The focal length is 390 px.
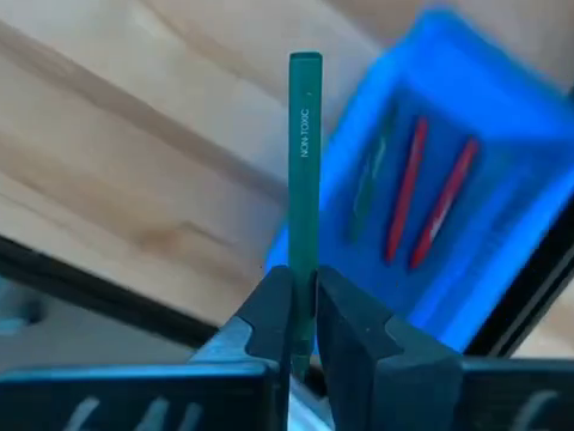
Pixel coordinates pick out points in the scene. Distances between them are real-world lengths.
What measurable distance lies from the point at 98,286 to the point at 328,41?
181mm

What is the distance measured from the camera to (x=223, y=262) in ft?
0.73

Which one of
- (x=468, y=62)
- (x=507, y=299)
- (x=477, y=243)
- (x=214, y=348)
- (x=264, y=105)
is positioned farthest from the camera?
(x=507, y=299)

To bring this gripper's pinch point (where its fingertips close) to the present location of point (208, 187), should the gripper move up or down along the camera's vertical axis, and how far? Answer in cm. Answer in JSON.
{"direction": "up", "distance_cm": 3.4}

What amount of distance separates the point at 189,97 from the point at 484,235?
0.18m

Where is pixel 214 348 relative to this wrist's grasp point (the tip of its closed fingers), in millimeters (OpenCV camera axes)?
(-17, 3, -47)

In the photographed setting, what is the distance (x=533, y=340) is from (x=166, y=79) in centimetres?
30.6

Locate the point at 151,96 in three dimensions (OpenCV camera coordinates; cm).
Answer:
(-6.7, -5.9, 18.8)

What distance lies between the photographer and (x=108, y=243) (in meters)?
0.20

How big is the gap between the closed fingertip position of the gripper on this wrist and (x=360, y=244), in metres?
0.13

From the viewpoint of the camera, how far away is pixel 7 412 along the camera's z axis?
3.5 cm

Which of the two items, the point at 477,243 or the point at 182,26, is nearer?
the point at 182,26

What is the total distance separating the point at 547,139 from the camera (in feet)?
0.69

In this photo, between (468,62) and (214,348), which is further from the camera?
(468,62)

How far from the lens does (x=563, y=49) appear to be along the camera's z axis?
234 mm

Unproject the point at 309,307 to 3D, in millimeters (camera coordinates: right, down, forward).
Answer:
(5, 23, 99)

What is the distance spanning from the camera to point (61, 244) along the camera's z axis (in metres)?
0.20

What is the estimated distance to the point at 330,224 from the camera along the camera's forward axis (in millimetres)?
230

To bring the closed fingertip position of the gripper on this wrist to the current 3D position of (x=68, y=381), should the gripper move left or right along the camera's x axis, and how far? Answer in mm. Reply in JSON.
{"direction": "left", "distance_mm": 25}

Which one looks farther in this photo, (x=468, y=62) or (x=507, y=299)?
(x=507, y=299)

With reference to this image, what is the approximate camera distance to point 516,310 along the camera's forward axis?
0.28 meters

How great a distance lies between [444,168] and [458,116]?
0.098 feet

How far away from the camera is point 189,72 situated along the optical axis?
0.19 metres

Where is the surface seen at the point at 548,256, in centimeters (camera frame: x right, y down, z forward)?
(17.6, 2.8, 26.9)

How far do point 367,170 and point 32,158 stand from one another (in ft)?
0.57

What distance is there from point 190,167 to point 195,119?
25 millimetres

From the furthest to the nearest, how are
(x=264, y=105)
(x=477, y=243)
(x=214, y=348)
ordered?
(x=477, y=243)
(x=264, y=105)
(x=214, y=348)
